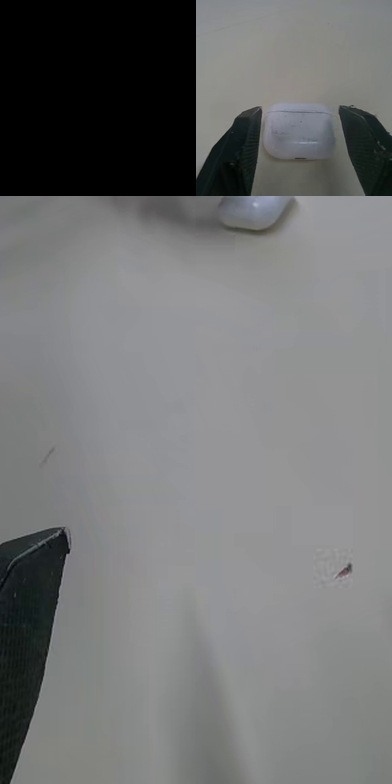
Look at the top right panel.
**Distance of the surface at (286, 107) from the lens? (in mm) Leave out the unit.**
110

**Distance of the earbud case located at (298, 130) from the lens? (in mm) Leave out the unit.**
102

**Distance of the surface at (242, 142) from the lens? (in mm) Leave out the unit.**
64

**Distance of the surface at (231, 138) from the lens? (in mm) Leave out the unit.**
66

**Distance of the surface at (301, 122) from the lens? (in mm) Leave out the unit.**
105

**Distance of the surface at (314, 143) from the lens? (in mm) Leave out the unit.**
99

